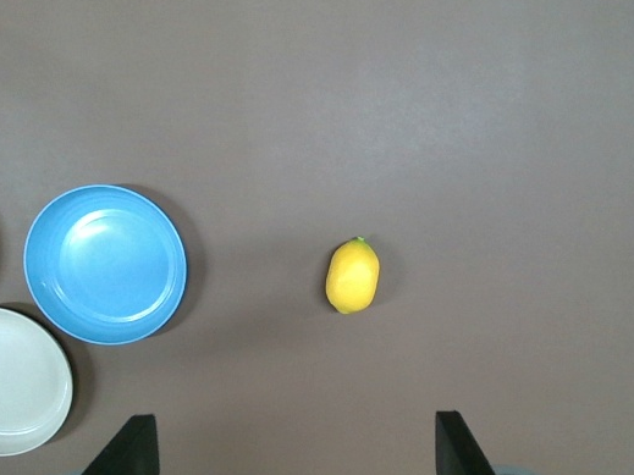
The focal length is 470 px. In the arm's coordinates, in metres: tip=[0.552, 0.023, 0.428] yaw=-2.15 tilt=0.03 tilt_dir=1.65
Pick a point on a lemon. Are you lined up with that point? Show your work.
Lemon: pixel (354, 269)
Spot straight below the gripper: (326, 248)
Error right in the image ≈ 0.033 m
Error up in the image ≈ -0.014 m
Image right, in the arm's axes = (cos(yaw), sin(yaw)) = (cos(-2.15), sin(-2.15)) = (-0.547, -0.837)
Image up, in the arm's axes = (-sin(yaw), cos(yaw)) = (0.837, -0.547)
Move = error right · image right + error up · image up = 0.033 · (-0.547, -0.837) + (-0.014) · (0.837, -0.547) = (-0.030, -0.020) m
Target = tip + move = (0.552, 0.023) + (-0.030, -0.020) = (0.522, 0.003) m
Length of the move = √((-0.030)² + (-0.020)²) = 0.036 m
Lined up (within 0.02 m)? 0.036 ≥ 0.02, so no
